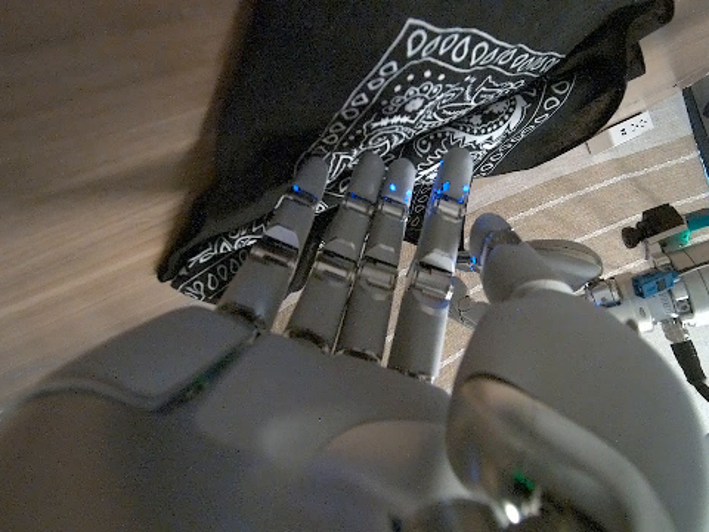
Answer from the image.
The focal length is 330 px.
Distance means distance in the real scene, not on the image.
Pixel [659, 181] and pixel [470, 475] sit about 1149 mm from each other.
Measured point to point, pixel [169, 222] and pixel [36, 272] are 57 mm apart.
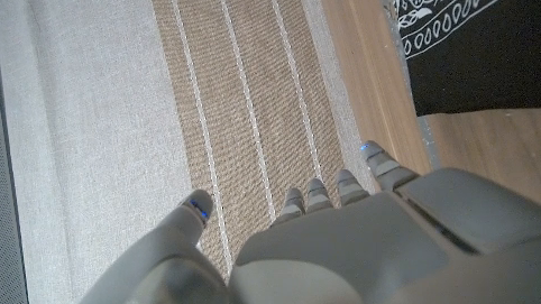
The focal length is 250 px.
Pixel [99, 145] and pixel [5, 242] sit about 645 mm from each other.
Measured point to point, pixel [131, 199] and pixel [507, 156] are 618 mm apart.
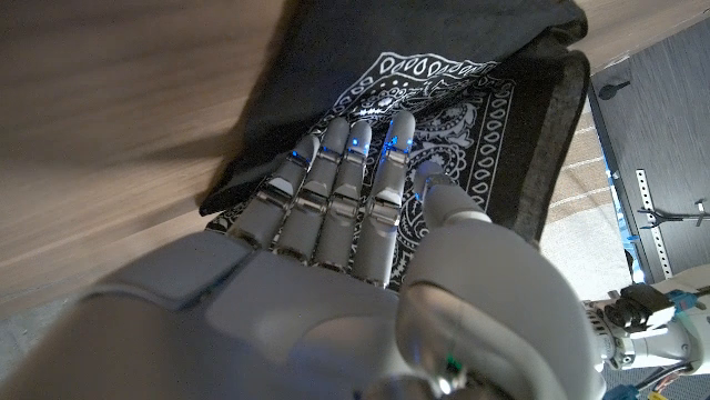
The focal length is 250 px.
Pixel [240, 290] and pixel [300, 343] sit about 19 mm from each other.
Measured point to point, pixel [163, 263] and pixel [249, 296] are 22 mm apart.
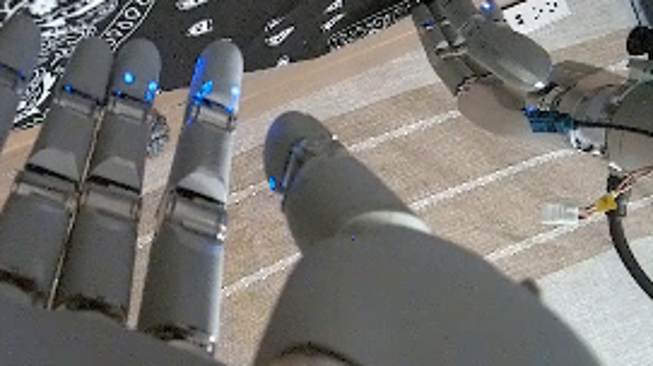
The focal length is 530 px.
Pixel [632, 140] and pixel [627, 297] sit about 687 mm from each other.
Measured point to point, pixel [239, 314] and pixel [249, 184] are 174 mm apart.
